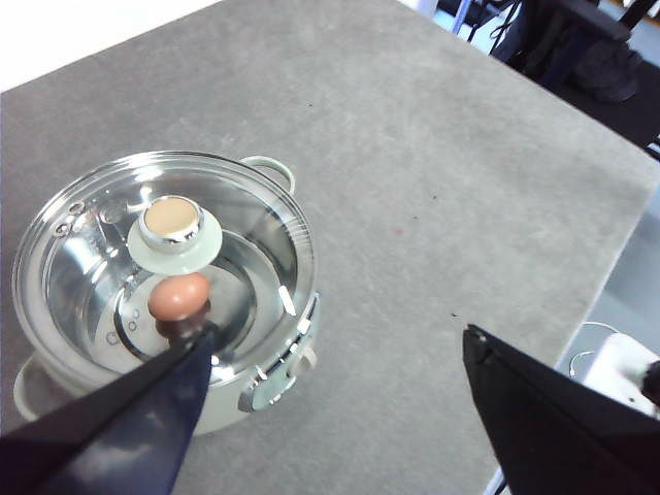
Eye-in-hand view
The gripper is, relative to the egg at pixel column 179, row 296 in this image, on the right.
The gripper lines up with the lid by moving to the left.
